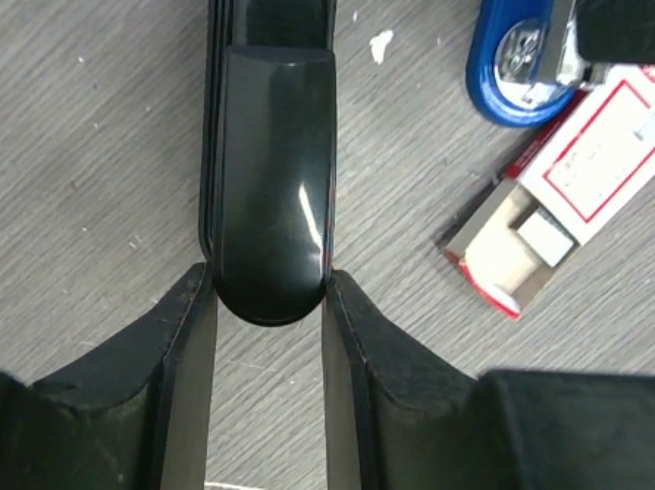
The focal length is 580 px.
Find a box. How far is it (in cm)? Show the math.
Pixel: (594, 157)
Endpoints: (542, 130), (622, 207)
Span in pixels = sqrt((622 - 542)**2 + (207 - 130)**2) = 111 px
Real span ~ 3.9 cm
Depth = focal length * real span / span in pixels = 580 * 3.9 / 111 = 20.4 cm
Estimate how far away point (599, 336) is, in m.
0.221
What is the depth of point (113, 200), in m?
0.195
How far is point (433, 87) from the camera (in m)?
0.194
